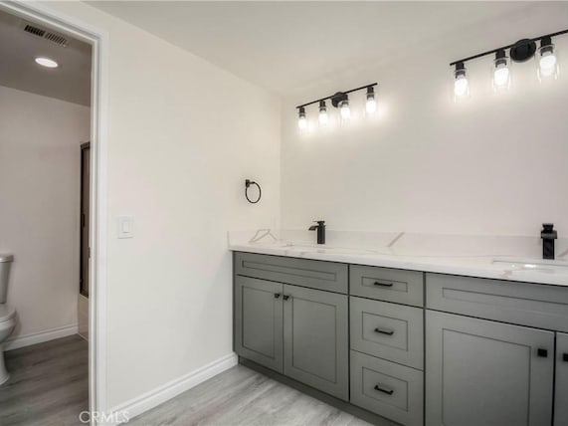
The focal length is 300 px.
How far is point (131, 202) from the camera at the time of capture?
1739mm

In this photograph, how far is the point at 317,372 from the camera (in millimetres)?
1817

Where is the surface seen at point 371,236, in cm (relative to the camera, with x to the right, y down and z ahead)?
(64, 17, 216)

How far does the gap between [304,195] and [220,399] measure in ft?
5.25

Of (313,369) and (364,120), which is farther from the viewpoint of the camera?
(364,120)

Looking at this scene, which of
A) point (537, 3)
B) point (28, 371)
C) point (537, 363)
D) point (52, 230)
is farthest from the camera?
point (52, 230)

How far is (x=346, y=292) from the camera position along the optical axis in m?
1.70

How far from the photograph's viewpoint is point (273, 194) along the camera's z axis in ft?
8.78

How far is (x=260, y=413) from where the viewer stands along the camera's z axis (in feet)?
5.68

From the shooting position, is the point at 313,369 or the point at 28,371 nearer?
the point at 313,369

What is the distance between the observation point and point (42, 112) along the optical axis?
2.77 metres

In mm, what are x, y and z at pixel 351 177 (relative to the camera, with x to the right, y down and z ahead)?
(523, -272, 2290)

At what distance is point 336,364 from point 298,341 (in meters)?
0.28

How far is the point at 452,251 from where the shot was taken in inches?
71.7

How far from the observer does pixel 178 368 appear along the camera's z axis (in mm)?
1966

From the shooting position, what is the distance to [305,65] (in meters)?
2.19

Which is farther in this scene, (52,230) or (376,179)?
(52,230)

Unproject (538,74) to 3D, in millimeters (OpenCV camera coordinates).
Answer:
(1365, -744, 1583)

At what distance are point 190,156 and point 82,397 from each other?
1680 millimetres

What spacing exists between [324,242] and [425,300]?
104 cm

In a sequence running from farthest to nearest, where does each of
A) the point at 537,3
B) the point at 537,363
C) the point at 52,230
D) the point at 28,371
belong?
the point at 52,230 → the point at 28,371 → the point at 537,3 → the point at 537,363

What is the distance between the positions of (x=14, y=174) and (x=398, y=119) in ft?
10.6

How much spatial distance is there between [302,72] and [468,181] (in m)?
1.42
